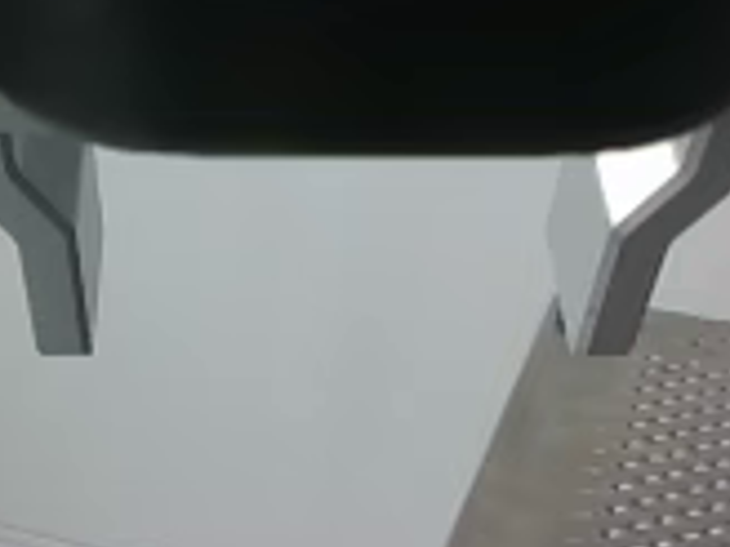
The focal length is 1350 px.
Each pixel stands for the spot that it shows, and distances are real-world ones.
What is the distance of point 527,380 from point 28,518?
106.8cm

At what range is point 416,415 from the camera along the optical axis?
143.1cm

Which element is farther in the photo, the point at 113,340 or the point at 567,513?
the point at 113,340

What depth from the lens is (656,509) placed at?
614mm

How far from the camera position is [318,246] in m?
1.379

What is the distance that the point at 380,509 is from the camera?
148.8 cm

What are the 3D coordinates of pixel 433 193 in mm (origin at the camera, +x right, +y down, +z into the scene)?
(66, -78, 1320)

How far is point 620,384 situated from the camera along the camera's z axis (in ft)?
2.368

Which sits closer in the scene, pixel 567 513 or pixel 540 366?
pixel 567 513

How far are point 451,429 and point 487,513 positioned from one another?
2.718 ft

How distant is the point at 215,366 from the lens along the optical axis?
147.2cm

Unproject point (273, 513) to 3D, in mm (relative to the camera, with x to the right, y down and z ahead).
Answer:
(-103, 272, 1528)

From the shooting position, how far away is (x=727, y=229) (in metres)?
1.252

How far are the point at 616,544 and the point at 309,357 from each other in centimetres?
86.5

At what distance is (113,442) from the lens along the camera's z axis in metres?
1.551

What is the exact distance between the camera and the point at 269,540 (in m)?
1.543

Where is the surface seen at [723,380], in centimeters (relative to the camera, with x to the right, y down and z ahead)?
(18.7, 5.6, 73.4)

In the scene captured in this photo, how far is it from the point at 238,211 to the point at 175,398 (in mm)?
249

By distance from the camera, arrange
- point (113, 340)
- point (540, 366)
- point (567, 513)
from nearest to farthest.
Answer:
point (567, 513) → point (540, 366) → point (113, 340)

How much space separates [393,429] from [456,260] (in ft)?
0.697

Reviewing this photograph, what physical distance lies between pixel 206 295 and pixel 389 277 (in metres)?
0.205

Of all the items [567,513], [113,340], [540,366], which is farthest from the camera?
[113,340]
